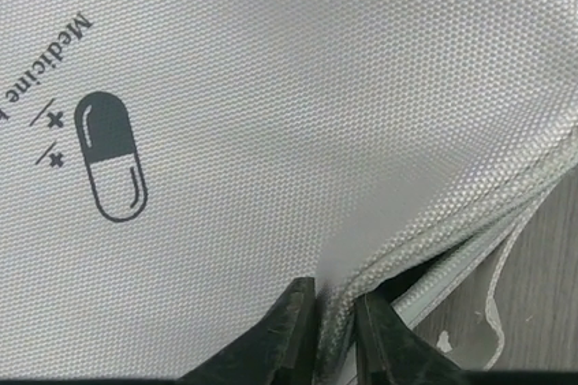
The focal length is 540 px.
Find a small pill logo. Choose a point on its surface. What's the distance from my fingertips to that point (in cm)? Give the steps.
Where the fingertips would meet: at (333, 291), depth ≈ 14.9 cm
Small pill logo: at (105, 138), depth ≈ 17.1 cm
Ahead = object depth - fingertip depth = 17.1 - 14.9 = 2.2 cm
Right of the fingertips ≈ -7.3 cm
Down from the fingertips ≈ -4.7 cm
Distance = sqrt(ahead^2 + right^2 + down^2) = sqrt(2.2^2 + (-7.3)^2 + (-4.7)^2) = 9.0 cm
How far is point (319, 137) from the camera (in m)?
0.15
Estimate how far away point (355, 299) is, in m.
0.13
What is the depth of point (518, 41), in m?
0.13
